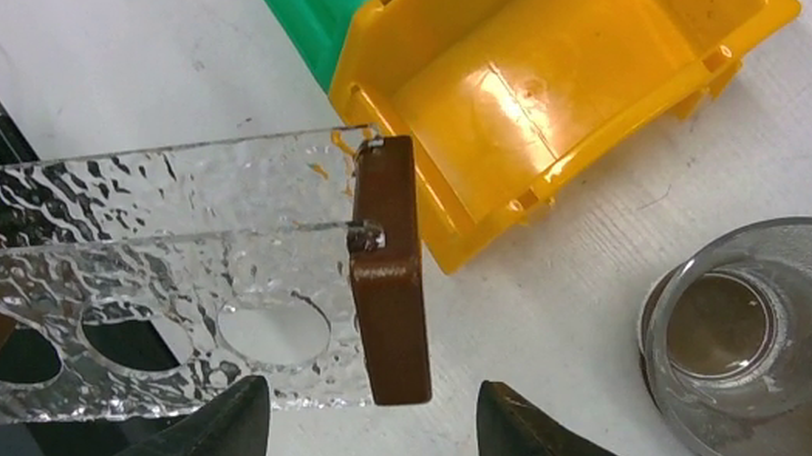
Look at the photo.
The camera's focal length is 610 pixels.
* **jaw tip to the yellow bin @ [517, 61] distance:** 25 cm.
